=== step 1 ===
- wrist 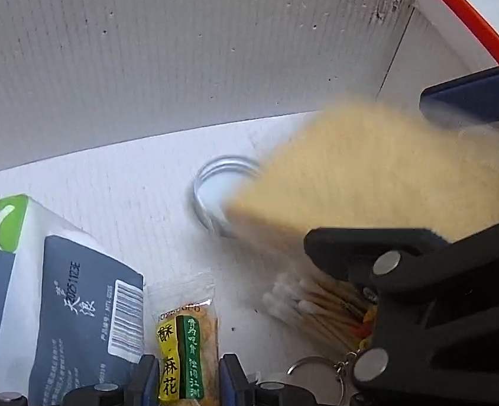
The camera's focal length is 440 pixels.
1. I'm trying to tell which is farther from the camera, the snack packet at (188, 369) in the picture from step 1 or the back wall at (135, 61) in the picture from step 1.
back wall
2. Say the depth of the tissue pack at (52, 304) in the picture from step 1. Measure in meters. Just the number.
0.137
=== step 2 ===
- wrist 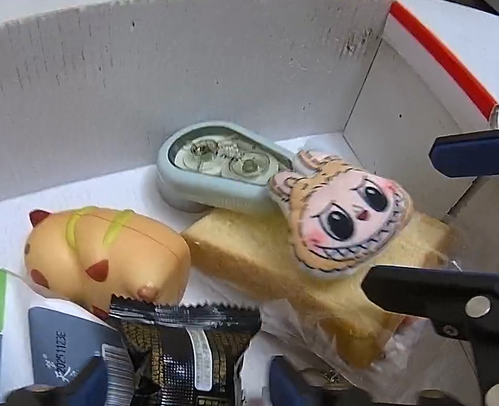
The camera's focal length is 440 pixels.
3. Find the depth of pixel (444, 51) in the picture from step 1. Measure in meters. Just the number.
0.198
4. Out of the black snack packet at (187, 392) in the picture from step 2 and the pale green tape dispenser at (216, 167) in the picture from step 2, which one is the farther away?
pale green tape dispenser
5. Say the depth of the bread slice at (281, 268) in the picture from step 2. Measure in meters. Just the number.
0.176
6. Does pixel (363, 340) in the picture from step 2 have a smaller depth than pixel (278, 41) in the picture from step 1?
yes
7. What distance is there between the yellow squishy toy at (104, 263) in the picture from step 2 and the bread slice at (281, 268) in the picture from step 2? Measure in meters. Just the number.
0.070
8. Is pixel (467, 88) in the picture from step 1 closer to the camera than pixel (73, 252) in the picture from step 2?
yes
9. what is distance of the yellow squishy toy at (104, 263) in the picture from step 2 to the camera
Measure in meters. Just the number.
0.165
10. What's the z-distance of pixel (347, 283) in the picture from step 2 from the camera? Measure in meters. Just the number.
0.166
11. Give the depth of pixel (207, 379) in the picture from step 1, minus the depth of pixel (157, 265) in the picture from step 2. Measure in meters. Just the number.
-0.028
